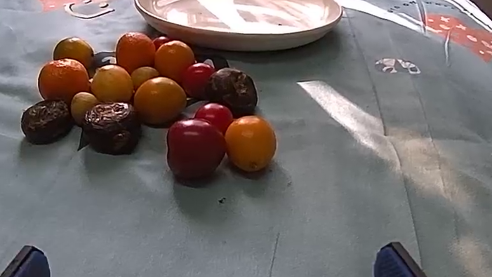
Q1. Suppose the gripper picks items starting from the bottom of the frame and working up. Which of the big red fruit at (195,147) or the red tomato at (195,75) does it pick second?
A1. the red tomato

Q2. Ranked by vertical place in the image, with rank 1 nearest the top edge, which of the orange at (249,136) or the red tomato at (195,75) has the lower-numbered rank?
A2. the red tomato

